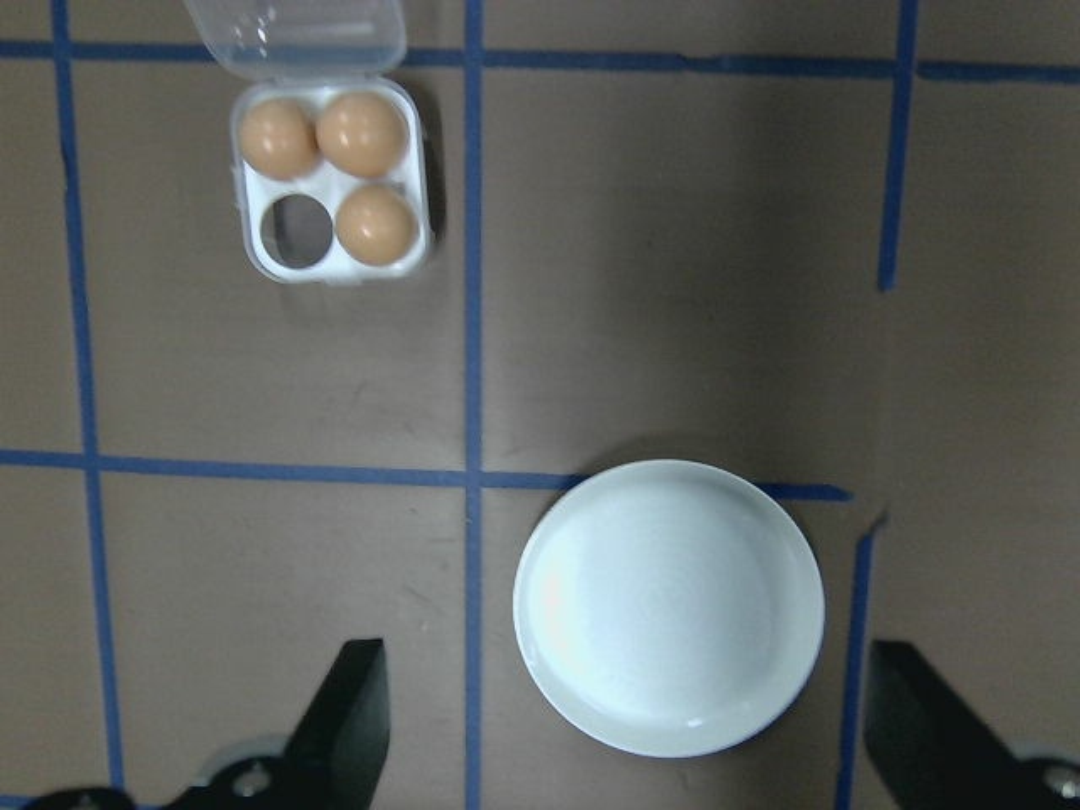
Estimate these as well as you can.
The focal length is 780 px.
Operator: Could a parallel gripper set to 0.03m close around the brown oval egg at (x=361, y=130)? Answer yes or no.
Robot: no
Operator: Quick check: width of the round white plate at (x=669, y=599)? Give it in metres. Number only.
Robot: 0.190
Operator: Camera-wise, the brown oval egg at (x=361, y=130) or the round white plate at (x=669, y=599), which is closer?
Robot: brown oval egg
